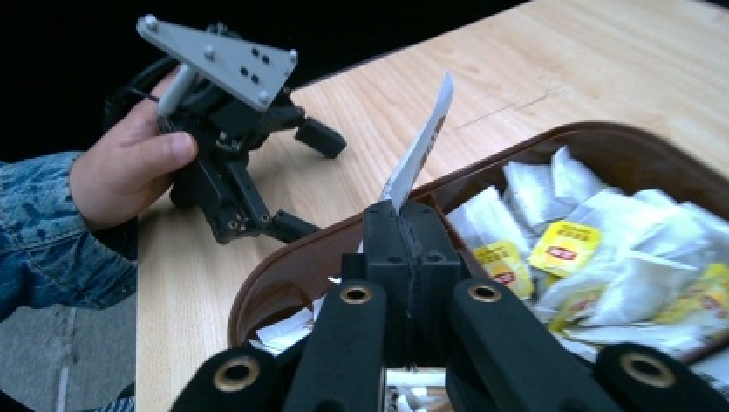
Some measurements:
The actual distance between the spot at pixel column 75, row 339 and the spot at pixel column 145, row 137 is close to 1.125 m.
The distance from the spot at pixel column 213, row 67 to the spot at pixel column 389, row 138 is 0.177 m.
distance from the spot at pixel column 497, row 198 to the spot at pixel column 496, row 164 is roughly 0.020 m
